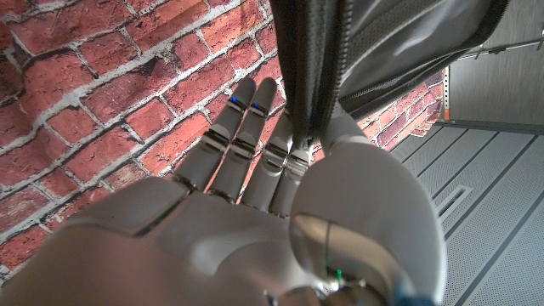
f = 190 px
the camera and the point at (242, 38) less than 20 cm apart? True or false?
false

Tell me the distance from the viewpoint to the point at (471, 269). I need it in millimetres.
1033

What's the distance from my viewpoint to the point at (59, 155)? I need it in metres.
0.419

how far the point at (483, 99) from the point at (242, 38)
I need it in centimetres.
225.9

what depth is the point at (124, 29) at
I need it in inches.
15.9

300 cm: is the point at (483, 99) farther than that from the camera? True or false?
false

